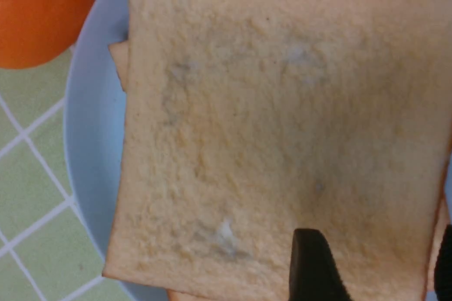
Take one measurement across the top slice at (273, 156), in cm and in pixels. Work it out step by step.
True size ≈ 10.9 cm
Opposite edges: (123, 156), (449, 156)
Size in the image = 449 - 123 = 326 px
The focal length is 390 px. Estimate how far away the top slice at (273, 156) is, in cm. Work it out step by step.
Distance from the camera = focal length * true size / size in the image = 390 * 10.9 / 326 = 13.0 cm
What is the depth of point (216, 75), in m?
0.135
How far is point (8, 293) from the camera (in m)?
0.211
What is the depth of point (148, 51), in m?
0.138
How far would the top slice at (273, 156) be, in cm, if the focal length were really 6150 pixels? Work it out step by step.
Distance from the camera = focal length * true size / size in the image = 6150 * 10.9 / 326 = 205.6 cm
